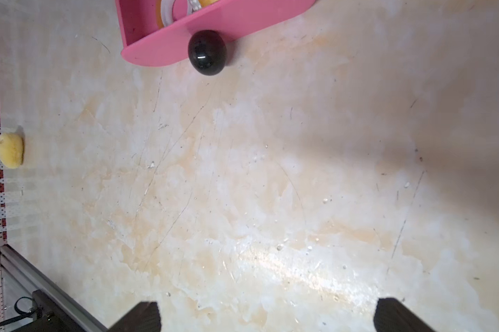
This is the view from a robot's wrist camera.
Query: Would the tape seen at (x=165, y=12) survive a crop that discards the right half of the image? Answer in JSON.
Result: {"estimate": "yes"}
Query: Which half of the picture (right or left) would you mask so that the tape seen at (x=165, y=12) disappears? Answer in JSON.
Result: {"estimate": "left"}
